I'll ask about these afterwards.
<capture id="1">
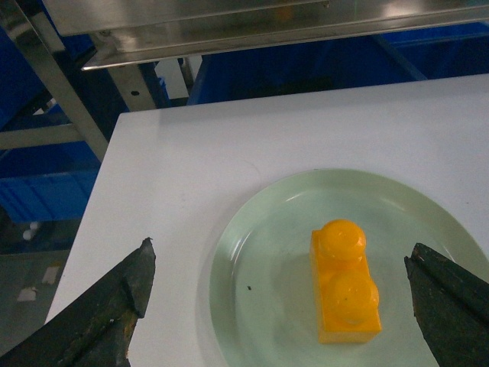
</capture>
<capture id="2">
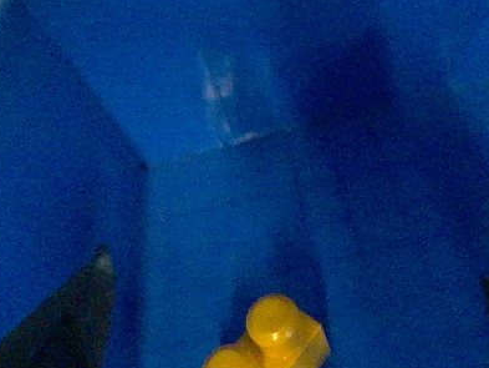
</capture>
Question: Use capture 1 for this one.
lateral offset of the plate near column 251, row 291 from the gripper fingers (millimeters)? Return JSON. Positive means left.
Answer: {"left_mm": 7}

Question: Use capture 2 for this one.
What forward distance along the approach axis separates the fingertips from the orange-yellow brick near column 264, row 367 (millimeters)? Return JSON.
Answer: {"result_mm": 86}

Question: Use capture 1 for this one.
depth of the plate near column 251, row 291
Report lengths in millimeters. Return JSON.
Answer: {"result_mm": 218}

